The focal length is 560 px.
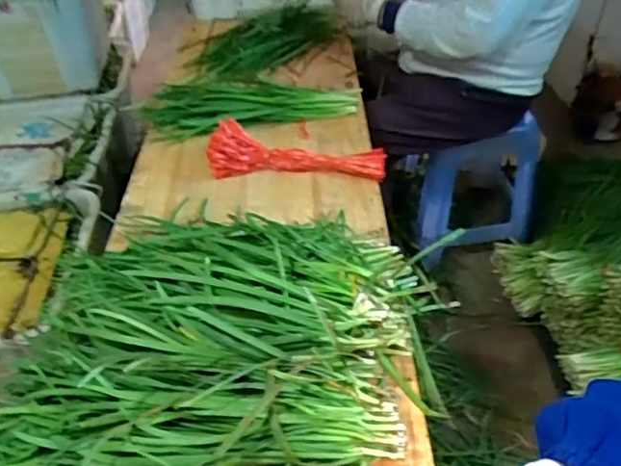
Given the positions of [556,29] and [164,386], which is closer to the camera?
[164,386]

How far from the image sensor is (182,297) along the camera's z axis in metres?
0.687

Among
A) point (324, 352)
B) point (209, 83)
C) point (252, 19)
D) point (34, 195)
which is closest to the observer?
point (324, 352)

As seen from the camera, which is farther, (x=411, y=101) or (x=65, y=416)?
(x=411, y=101)

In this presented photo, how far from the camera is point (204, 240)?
2.559ft

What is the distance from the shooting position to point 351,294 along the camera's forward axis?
28.00 inches

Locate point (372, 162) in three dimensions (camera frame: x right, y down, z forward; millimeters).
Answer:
(112, -129, 1028)

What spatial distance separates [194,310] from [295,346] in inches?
4.97

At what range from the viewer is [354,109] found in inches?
48.17

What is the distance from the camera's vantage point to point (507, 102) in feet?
4.806

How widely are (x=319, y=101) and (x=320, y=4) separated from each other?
16.44 inches

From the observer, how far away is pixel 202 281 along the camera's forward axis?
2.333 ft

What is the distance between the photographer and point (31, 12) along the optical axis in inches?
63.49

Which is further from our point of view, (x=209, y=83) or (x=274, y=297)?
(x=209, y=83)

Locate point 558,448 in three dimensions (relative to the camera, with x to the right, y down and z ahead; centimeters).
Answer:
(13.7, 11.9, 31.2)

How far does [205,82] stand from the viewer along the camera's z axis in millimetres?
1314

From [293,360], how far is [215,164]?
486mm

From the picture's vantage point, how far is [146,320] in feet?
2.288

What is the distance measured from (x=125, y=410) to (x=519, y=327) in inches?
48.99

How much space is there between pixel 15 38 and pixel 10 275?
847mm

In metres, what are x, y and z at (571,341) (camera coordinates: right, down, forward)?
(0.649, 0.270, 1.408)

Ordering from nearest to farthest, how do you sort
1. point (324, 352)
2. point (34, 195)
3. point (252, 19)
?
point (324, 352) → point (34, 195) → point (252, 19)

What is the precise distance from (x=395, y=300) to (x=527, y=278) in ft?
3.047
